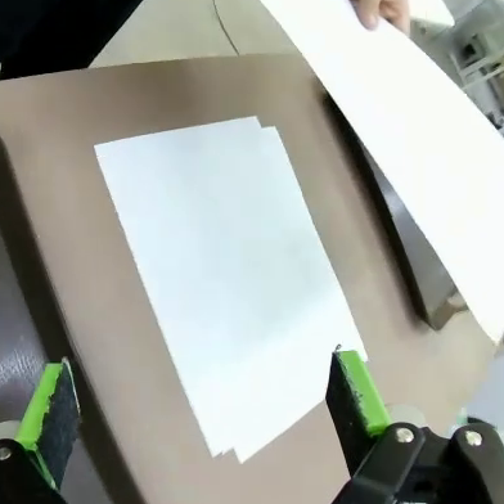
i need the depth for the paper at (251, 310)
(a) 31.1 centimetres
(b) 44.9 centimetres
b
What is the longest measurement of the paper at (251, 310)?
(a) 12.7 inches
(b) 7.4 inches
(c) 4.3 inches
a
